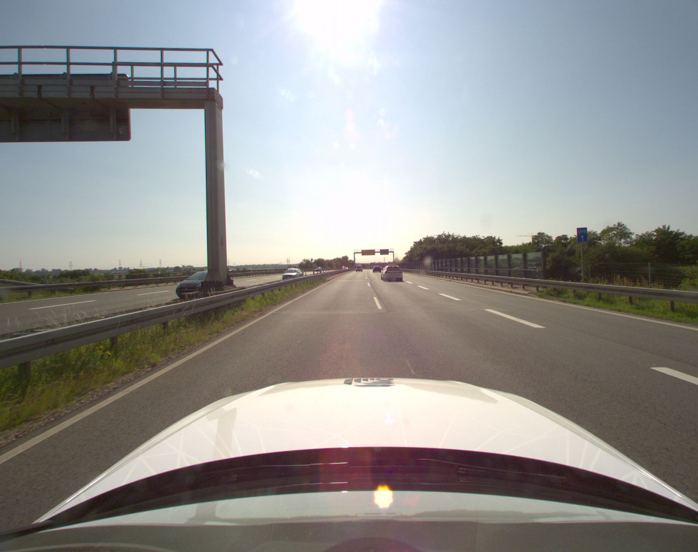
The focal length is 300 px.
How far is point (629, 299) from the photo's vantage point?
32.6 ft

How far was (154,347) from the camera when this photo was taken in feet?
18.6

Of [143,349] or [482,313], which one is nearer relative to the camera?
[143,349]

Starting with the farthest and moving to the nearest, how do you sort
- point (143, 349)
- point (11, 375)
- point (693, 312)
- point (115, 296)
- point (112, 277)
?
1. point (112, 277)
2. point (115, 296)
3. point (693, 312)
4. point (143, 349)
5. point (11, 375)

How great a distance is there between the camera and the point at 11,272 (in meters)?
23.2

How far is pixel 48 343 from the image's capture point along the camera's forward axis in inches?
156

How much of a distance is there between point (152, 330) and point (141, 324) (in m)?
0.63

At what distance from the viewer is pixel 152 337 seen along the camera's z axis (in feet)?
18.8

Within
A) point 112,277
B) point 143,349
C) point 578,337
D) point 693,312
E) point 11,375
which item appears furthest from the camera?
point 112,277

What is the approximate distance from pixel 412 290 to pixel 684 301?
1151 cm

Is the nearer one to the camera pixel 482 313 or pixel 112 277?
pixel 482 313

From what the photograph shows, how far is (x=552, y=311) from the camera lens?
9.61m

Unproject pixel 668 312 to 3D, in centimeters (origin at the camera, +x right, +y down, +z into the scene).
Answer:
(938, 105, 845)

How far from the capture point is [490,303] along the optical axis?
11584 millimetres

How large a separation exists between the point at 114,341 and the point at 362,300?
9228 mm

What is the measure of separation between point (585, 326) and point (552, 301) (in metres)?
5.52

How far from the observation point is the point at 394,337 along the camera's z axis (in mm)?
6342

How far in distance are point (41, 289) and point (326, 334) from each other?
20.6m

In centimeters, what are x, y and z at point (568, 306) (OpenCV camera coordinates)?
(815, 110, 1085)

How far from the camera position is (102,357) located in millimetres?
4346

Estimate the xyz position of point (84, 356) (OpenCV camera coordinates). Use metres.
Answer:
(-3.83, 1.15, 4.68)

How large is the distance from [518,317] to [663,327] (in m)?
3.16

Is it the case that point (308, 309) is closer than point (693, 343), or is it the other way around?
point (693, 343)
